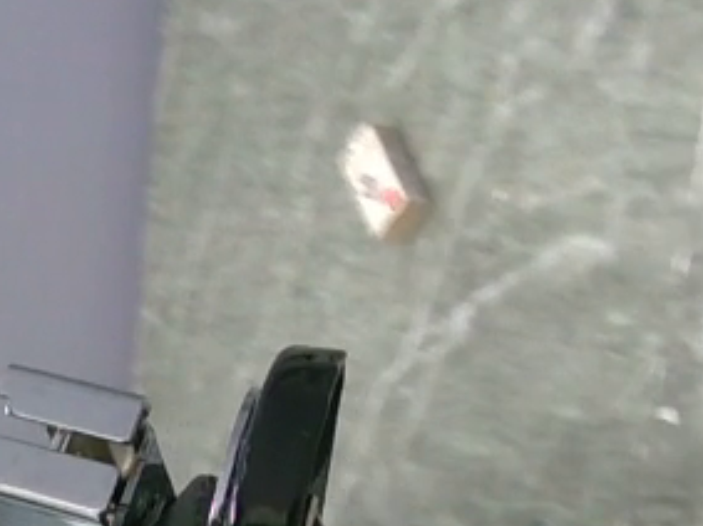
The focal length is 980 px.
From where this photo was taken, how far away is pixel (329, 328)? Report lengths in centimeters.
55.5
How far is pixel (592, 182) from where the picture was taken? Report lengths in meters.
0.401
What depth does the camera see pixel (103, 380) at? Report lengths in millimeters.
851
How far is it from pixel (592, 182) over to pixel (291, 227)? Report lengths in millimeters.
233
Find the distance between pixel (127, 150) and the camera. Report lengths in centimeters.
80.6
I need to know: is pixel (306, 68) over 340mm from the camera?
yes
